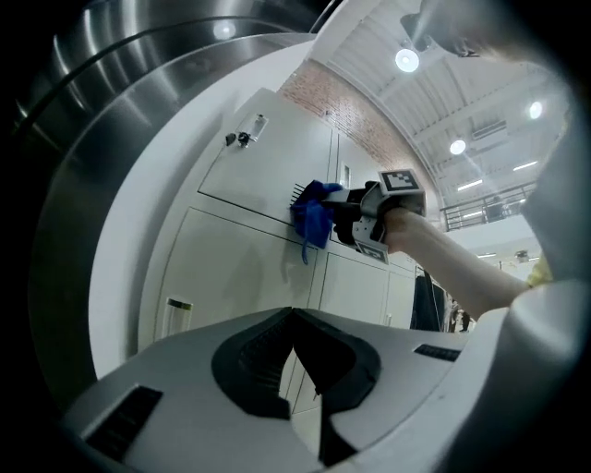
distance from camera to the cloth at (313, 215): 0.25m
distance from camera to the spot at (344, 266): 0.32m
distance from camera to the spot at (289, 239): 0.27m
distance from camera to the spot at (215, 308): 0.19m
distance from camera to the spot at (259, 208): 0.25m
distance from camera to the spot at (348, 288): 0.32m
